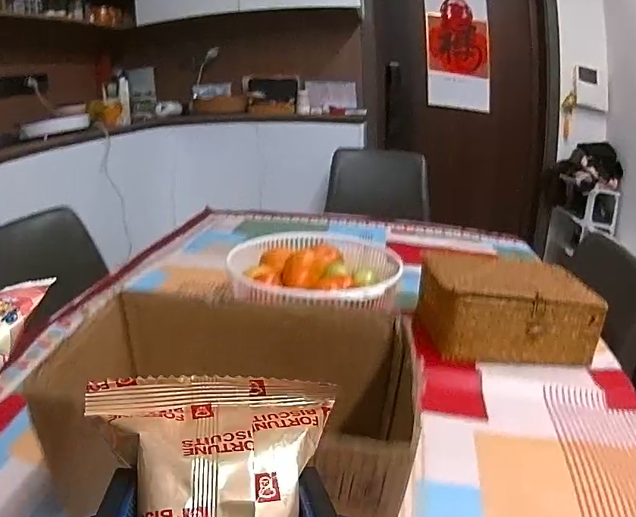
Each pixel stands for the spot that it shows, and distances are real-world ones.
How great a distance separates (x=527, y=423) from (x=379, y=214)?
1327mm

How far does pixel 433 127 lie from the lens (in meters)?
2.360

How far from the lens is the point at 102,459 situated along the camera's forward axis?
0.769 feet

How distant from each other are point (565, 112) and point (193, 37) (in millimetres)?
1873

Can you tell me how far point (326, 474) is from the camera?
213 millimetres

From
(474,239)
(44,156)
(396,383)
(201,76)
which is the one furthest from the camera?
(201,76)

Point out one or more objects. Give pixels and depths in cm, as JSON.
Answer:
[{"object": "table", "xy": [587, 515], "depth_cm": 33.1}, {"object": "open brown cardboard box", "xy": [230, 363], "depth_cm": 36.8}]

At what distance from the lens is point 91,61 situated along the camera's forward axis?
80.55 inches

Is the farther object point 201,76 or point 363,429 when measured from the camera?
point 201,76

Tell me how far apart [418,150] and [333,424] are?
2.224 m

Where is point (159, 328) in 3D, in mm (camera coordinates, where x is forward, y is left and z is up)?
(365, 130, -56)

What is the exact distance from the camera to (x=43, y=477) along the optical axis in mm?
331

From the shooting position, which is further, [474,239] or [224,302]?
[474,239]

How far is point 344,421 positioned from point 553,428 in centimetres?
25.9

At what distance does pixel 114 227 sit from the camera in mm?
1645

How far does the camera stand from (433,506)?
1.129ft

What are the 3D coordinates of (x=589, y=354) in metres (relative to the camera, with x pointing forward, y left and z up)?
(0.576, -0.392, -0.110)

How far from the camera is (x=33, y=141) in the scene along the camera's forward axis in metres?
1.294
